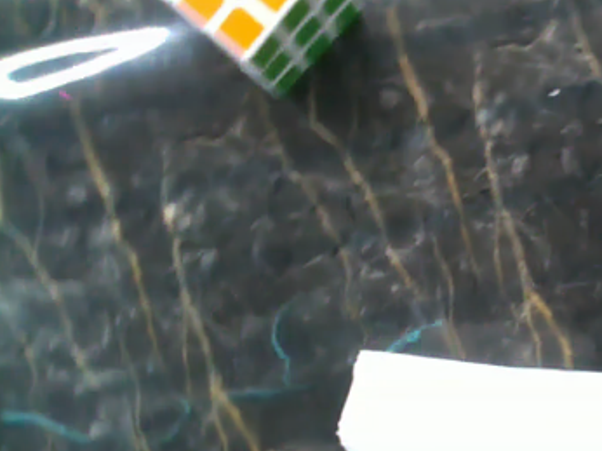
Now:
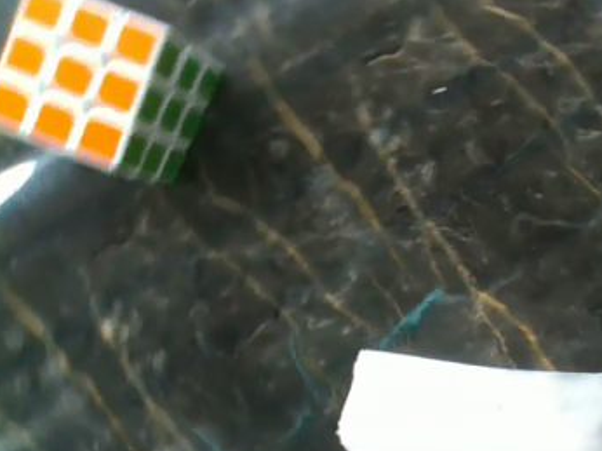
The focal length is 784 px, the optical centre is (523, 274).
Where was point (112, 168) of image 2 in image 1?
[243, 59]
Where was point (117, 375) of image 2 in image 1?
[164, 259]
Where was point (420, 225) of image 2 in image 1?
[496, 212]
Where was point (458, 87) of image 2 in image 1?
[572, 96]
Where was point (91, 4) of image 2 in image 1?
out of view
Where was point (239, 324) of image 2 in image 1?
[295, 248]
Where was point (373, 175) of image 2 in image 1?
[468, 150]
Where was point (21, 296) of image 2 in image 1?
[99, 156]
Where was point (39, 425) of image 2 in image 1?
[71, 282]
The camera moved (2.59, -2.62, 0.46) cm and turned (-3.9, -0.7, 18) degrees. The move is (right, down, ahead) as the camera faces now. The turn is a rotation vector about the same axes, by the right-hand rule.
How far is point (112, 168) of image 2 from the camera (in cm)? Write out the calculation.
In image 1: (243, 59)
Lens distortion: small
Without the rotation = (243, 59) rotated by (3.9, 0.7, -18) degrees = (187, 100)
Disparity in x = 187 - 112 = 75 px
Pixels from centre = 187 - 523 = -336 px
Depth = (focal length * move right - pixels from centre * move ahead) / disparity = (784 * 2.59 - (-336) * 0.46) / 75 = (2030.56 - (-154.56)) / 75 = 2185.12 / 75 = 29.1 cm
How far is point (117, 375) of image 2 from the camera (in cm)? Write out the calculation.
In image 1: (164, 259)
Lens distortion: small
Without the rotation = (164, 259) rotated by (3.9, 0.7, -18) degrees = (180, 316)
Disparity in x = 180 - 117 = 63 px
Pixels from centre = 180 - 523 = -343 px
Depth = (focal length * move right - pixels from centre * move ahead) / disparity = (784 * 2.59 - (-343) * 0.46) / 63 = (2030.56 - (-157.78)) / 63 = 2188.34 / 63 = 34.7 cm
